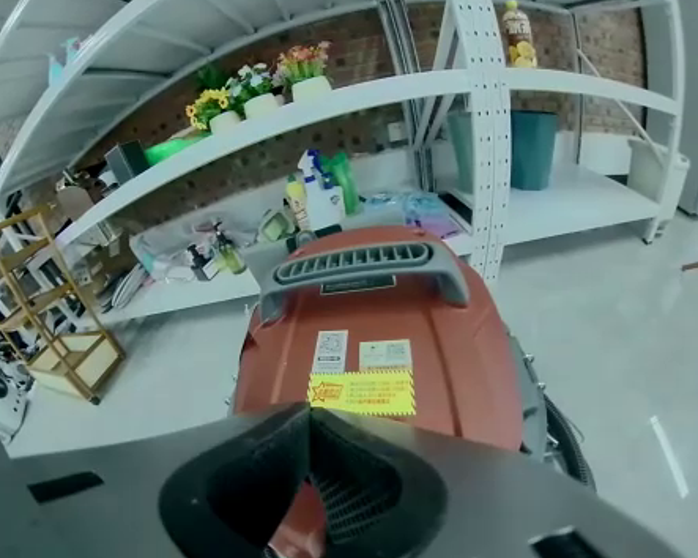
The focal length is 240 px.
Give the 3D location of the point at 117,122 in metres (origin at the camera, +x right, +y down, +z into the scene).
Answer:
(-1.154, -0.851, 0.762)

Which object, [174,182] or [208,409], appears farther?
[174,182]

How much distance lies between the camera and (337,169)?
0.849 meters

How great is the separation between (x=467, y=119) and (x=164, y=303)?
1271mm

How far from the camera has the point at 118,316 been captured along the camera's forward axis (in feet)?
2.571

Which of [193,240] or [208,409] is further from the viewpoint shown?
[193,240]

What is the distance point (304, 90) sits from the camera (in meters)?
0.604

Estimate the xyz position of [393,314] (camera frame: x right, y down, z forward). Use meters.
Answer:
(0.031, 0.024, 0.163)

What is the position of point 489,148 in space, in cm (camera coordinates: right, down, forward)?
(34.6, -31.4, 51.5)

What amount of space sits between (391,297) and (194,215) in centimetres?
139.6

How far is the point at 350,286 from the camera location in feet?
0.604

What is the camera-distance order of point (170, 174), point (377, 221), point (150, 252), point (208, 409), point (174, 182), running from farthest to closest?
point (174, 182), point (150, 252), point (208, 409), point (170, 174), point (377, 221)

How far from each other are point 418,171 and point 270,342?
1.142 metres

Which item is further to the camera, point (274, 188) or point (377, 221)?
point (274, 188)

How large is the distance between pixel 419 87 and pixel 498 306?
619 mm

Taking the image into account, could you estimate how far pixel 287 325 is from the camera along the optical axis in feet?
0.561

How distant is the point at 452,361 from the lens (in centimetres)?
13.0

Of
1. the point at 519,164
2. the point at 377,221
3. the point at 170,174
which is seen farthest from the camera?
the point at 519,164

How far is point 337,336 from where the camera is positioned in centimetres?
15.8

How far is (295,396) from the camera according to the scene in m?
0.131

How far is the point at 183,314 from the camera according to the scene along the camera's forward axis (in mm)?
952

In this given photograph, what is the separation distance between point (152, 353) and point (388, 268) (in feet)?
3.712

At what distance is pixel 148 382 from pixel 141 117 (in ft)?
4.348
